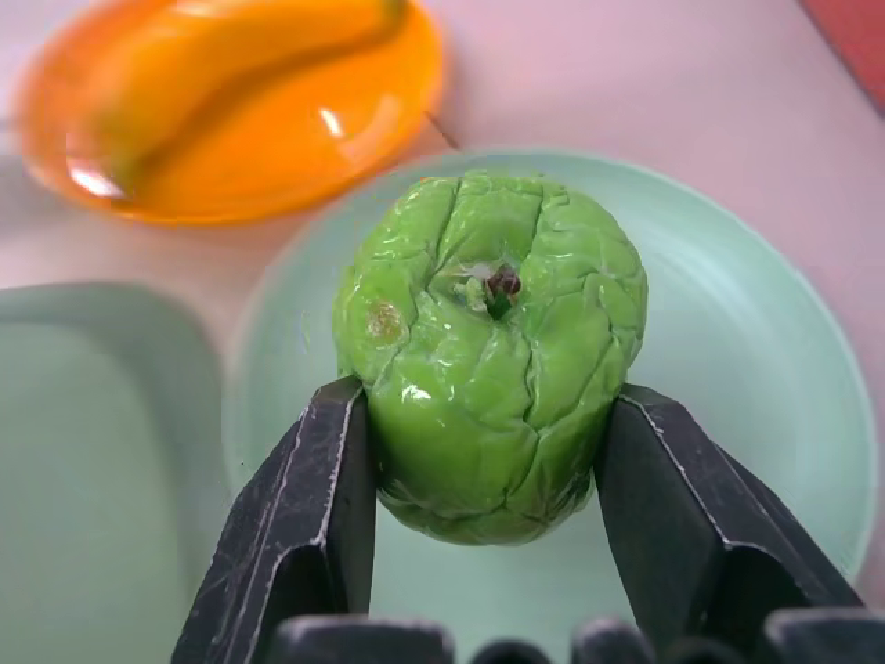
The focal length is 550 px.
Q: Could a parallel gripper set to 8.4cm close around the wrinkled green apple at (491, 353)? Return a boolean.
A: true
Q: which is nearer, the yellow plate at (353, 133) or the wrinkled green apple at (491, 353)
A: wrinkled green apple
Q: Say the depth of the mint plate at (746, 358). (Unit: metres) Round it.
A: 0.19
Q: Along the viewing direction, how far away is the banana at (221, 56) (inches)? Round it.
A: 10
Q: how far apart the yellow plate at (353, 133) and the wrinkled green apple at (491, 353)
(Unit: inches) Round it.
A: 8
